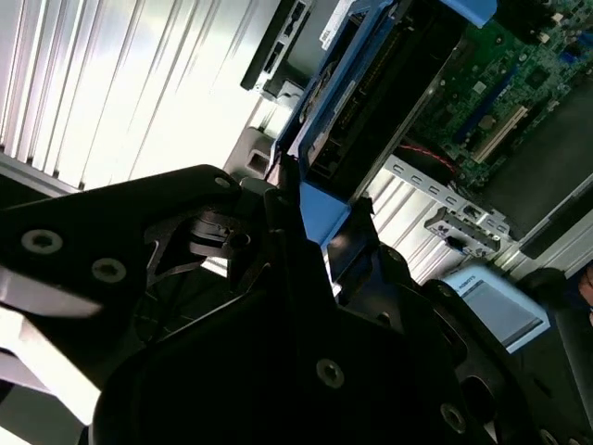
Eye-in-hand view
From where the camera stands, is the surface at (202, 291) or the surface at (59, 235) closer?

the surface at (59, 235)

What depth would a depth sensor at the camera report for the surface at (445, 192)?

about 35.8 centimeters

Under 3.6 centimeters from the camera, the surface at (48, 301)? (Y/N)

N

Estimate the camera's range to the surface at (572, 135).

about 41.9 centimeters

